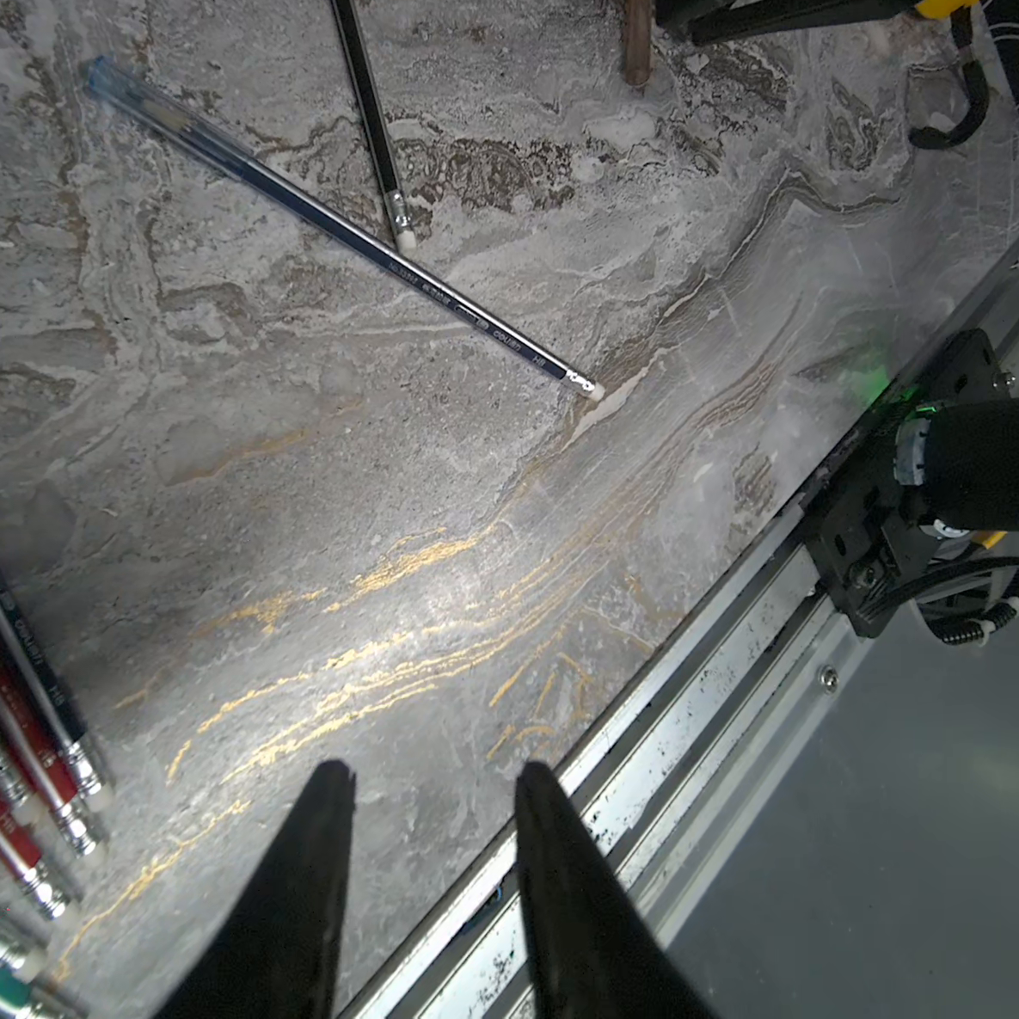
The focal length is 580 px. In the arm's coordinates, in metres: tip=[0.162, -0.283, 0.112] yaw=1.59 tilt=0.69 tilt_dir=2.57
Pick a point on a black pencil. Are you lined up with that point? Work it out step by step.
Black pencil: pixel (370, 120)
Where the gripper would land, going straight down: (307, 671)
Offset right in the picture ≈ 0.017 m
Offset up in the picture ≈ 0.176 m
Picture right, in the arm's axes = (cos(yaw), sin(yaw)) = (cos(1.59), sin(1.59)) = (-0.019, 1.000)
Picture up, in the arm's axes = (-sin(yaw), cos(yaw)) = (-1.000, -0.019)
Move = offset right × picture right + offset up × picture up = 0.017 × (-0.019, 1.000) + 0.176 × (-1.000, -0.019) = (-0.176, 0.014) m
Goal = tip + move = (0.162, -0.283) + (-0.176, 0.014) = (-0.014, -0.269) m
Length of the move = √((-0.176)² + 0.014²) = 0.177 m
Lined up (within 0.02 m)? 0.177 ≥ 0.02, so no
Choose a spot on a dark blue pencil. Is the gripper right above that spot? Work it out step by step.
Dark blue pencil: pixel (341, 223)
Where the gripper would land, going straight down: (307, 671)
Offset right in the picture ≈ 0.008 m
Offset up in the picture ≈ 0.140 m
Picture right, in the arm's axes = (cos(yaw), sin(yaw)) = (cos(1.59), sin(1.59)) = (-0.019, 1.000)
Picture up, in the arm's axes = (-sin(yaw), cos(yaw)) = (-1.000, -0.019)
Move = offset right × picture right + offset up × picture up = 0.008 × (-0.019, 1.000) + 0.140 × (-1.000, -0.019) = (-0.140, 0.005) m
Goal = tip + move = (0.162, -0.283) + (-0.140, 0.005) = (0.022, -0.278) m
Length of the move = √((-0.140)² + 0.005²) = 0.140 m
Lined up (within 0.02 m)? 0.140 ≥ 0.02, so no
